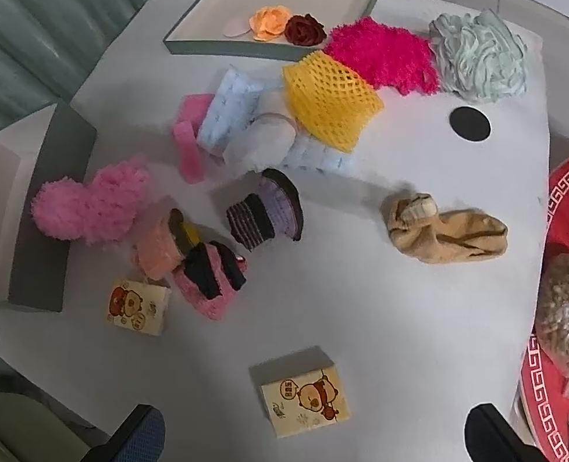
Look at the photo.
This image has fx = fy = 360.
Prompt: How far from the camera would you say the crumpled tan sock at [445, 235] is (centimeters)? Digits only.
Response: 33.0

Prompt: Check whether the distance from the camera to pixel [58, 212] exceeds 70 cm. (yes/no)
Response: No

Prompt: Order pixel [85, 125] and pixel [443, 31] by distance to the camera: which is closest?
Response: pixel [443, 31]

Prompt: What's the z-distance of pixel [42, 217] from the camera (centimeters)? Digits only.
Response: 36.7

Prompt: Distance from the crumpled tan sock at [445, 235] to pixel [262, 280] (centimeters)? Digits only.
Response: 19.0

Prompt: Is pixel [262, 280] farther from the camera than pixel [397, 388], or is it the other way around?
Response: pixel [262, 280]

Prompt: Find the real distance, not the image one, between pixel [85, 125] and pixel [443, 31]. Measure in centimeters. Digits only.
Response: 48.7

